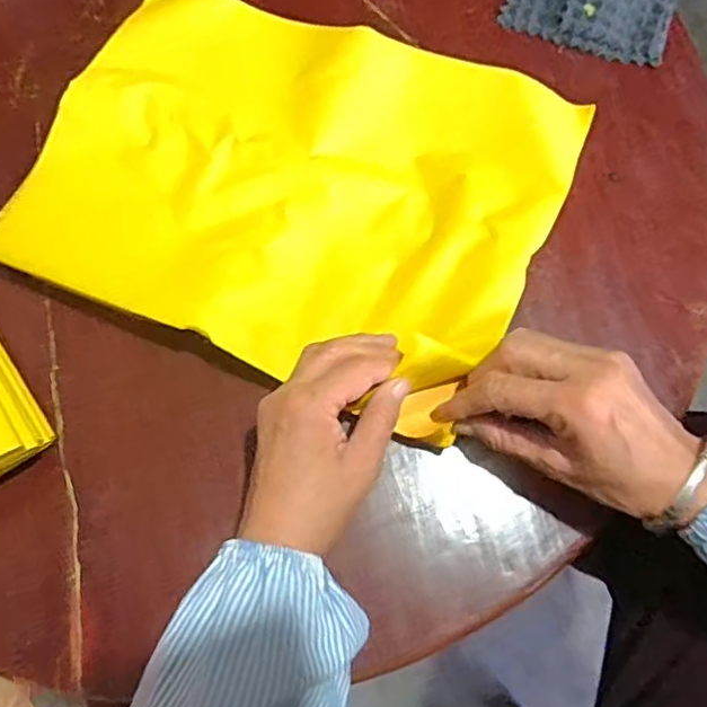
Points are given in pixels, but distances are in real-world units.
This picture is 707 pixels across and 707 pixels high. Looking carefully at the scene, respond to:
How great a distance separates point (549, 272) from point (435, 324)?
0.328ft

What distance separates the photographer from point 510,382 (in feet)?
1.211

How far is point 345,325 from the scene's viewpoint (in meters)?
0.427

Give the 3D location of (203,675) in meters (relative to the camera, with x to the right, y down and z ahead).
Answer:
(-0.071, 0.151, 0.302)

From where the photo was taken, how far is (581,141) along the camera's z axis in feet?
1.502

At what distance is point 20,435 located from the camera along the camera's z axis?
0.393 m

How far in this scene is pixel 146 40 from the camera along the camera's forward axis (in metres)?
0.473

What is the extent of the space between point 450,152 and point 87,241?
0.258 meters

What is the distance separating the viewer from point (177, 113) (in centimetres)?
46.7

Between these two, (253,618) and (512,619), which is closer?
(253,618)

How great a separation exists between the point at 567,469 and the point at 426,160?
230 millimetres

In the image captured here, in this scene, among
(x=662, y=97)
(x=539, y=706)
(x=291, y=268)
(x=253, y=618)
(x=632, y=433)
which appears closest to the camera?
(x=253, y=618)

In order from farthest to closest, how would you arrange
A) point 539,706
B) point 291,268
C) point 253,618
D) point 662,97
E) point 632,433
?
point 539,706 → point 662,97 → point 291,268 → point 632,433 → point 253,618

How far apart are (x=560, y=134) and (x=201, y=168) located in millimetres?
248

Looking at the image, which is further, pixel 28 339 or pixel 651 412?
pixel 28 339

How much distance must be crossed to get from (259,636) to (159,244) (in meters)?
0.261

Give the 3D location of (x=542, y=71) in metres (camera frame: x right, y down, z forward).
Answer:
(0.144, -0.215, 0.516)

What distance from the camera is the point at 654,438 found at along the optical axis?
35.7 centimetres

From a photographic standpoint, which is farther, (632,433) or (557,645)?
(557,645)

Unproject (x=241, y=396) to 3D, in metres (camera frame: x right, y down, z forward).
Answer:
(-0.073, 0.028, 0.424)

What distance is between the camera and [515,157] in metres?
0.454

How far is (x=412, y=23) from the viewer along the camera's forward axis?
1.766ft

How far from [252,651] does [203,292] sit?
22.1cm
